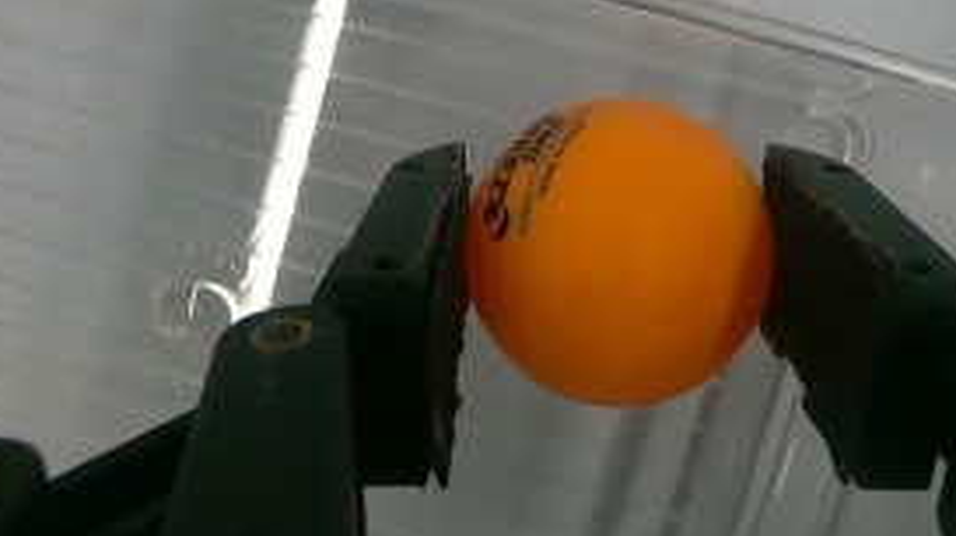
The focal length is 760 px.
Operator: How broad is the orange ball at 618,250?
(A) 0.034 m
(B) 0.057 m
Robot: (A)
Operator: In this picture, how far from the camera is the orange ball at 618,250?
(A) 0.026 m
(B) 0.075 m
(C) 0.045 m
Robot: (B)
